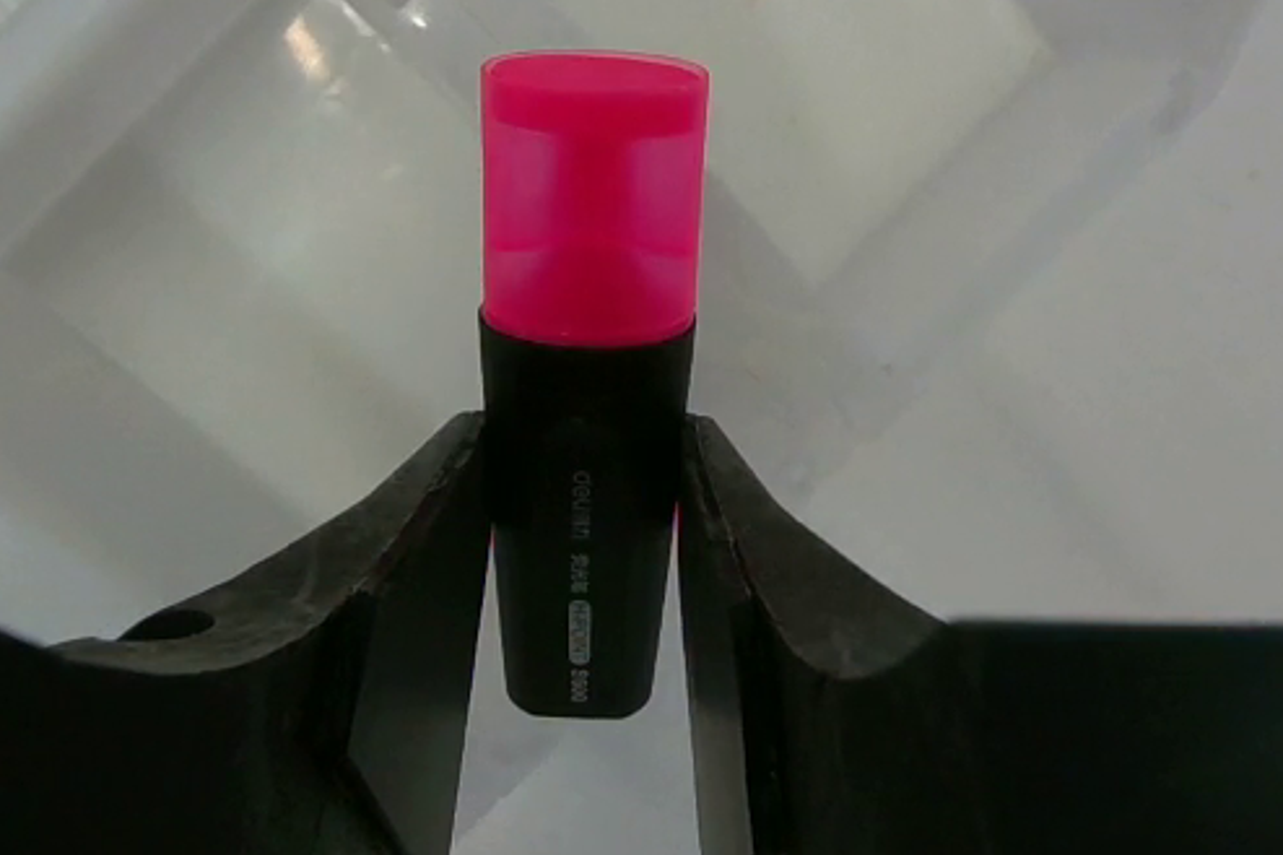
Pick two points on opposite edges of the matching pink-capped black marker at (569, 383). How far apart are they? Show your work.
Physical size ≈ 2.6 cm
Endpoints: (483, 383), (686, 385)
Size in pixels = sqrt((686 - 483)^2 + (385 - 383)^2) = 203 px
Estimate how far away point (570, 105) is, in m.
0.112
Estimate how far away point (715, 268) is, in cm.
17.8
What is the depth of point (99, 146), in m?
0.223
